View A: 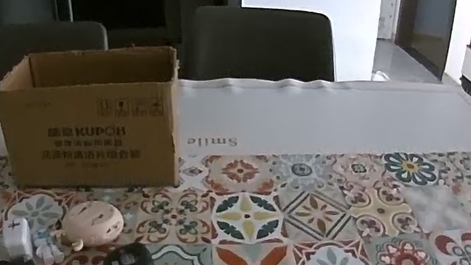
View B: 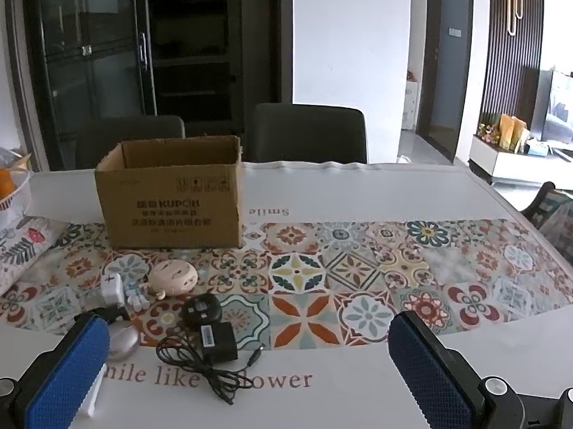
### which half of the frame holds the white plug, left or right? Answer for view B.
left

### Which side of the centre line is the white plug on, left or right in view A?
left

